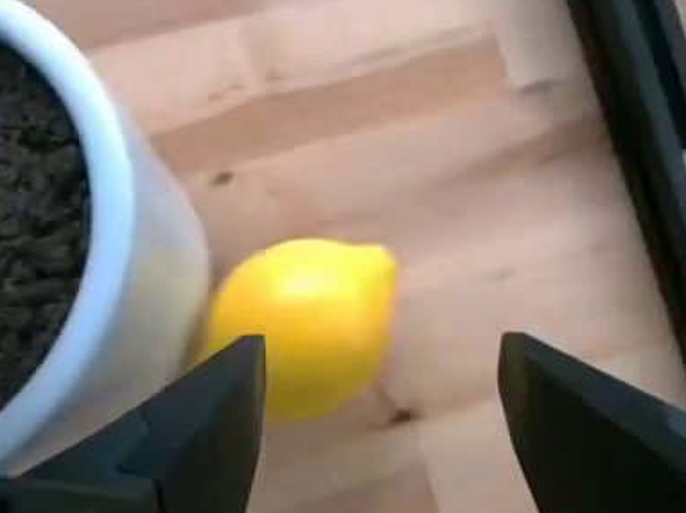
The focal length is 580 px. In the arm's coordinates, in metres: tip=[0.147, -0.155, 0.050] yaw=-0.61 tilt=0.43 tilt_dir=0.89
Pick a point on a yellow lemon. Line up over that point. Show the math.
Yellow lemon: at (295, 329)
Going straight down, the gripper lands at: (362, 335)
Error right in the image ≈ -0.019 m
Error up in the image ≈ 0.004 m
Image right, in the arm's axes = (cos(yaw), sin(yaw)) = (cos(-0.61), sin(-0.61)) = (0.820, -0.573)
Image up, in the arm's axes = (-sin(yaw), cos(yaw)) = (0.573, 0.820)
Move = error right × image right + error up × image up = -0.019 × (0.820, -0.573) + 0.004 × (0.573, 0.820) = (-0.013, 0.014) m
Goal = tip + move = (0.147, -0.155) + (-0.013, 0.014) = (0.134, -0.141) m
Length of the move = √((-0.013)² + 0.014²) = 0.019 m
Already lined up (within 0.02 m)? 0.019 < 0.02, so yes
